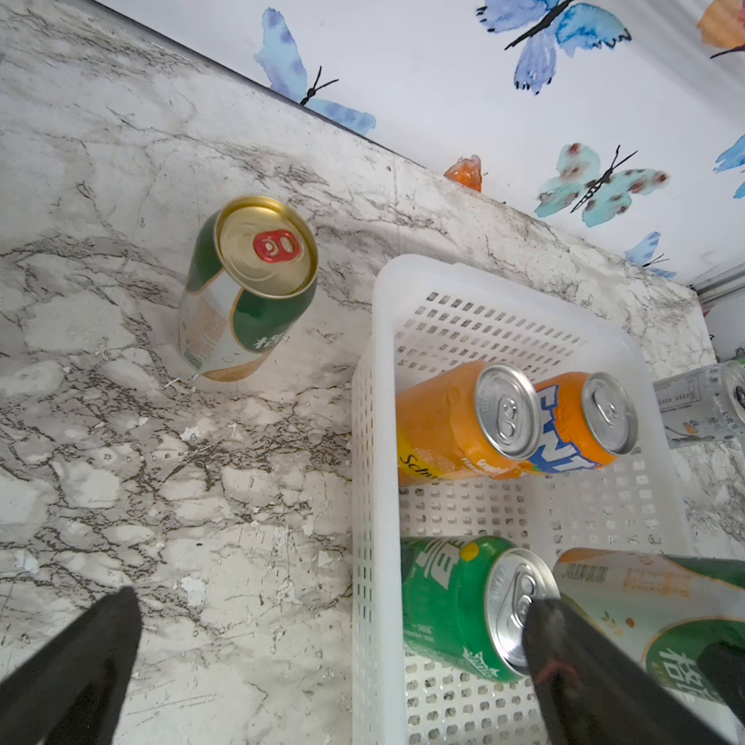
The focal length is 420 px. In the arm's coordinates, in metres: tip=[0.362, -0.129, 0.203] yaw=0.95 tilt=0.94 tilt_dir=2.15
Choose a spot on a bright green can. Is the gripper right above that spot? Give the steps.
Bright green can: at (475, 583)
Going straight down, the gripper lands at: (191, 581)
Error right in the picture ≈ 0.113 m
Error up in the picture ≈ 0.001 m
Picture right, in the arm's axes = (cos(yaw), sin(yaw)) = (cos(0.95), sin(0.95)) = (0.582, 0.813)
Picture up, in the arm's axes = (-sin(yaw), cos(yaw)) = (-0.813, 0.582)
Move = error right × picture right + error up × picture up = 0.113 × (0.582, 0.813) + 0.001 × (-0.813, 0.582) = (0.065, 0.092) m
Target = tip + move = (0.362, -0.129) + (0.065, 0.092) = (0.427, -0.037) m
Distance to move = √(0.065² + 0.092²) = 0.113 m
Lined up (within 0.02 m)? 0.113 ≥ 0.02, so no
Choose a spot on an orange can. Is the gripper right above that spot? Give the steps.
Orange can: at (467, 417)
Going straight down, the gripper lands at: (191, 581)
Error right in the picture ≈ 0.115 m
Error up in the picture ≈ 0.078 m
Picture right, in the arm's axes = (cos(yaw), sin(yaw)) = (cos(0.95), sin(0.95)) = (0.582, 0.813)
Picture up, in the arm's axes = (-sin(yaw), cos(yaw)) = (-0.813, 0.582)
Move = error right × picture right + error up × picture up = 0.115 × (0.582, 0.813) + 0.078 × (-0.813, 0.582) = (0.004, 0.139) m
Target = tip + move = (0.362, -0.129) + (0.004, 0.139) = (0.366, 0.010) m
Distance to move = √(0.004² + 0.139²) = 0.139 m
Lined up (within 0.02 m)? 0.139 ≥ 0.02, so no
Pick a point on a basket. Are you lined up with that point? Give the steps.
Basket: at (451, 314)
Going straight down, the gripper lands at: (191, 581)
Error right in the picture ≈ 0.145 m
Error up in the picture ≈ 0.162 m
Picture right, in the arm's axes = (cos(yaw), sin(yaw)) = (cos(0.95), sin(0.95)) = (0.582, 0.813)
Picture up, in the arm's axes = (-sin(yaw), cos(yaw)) = (-0.813, 0.582)
Move = error right × picture right + error up × picture up = 0.145 × (0.582, 0.813) + 0.162 × (-0.813, 0.582) = (-0.047, 0.212) m
Target = tip + move = (0.362, -0.129) + (-0.047, 0.212) = (0.315, 0.083) m
Distance to move = √((-0.047)² + 0.212²) = 0.217 m
Lined up (within 0.02 m)? 0.217 ≥ 0.02, so no
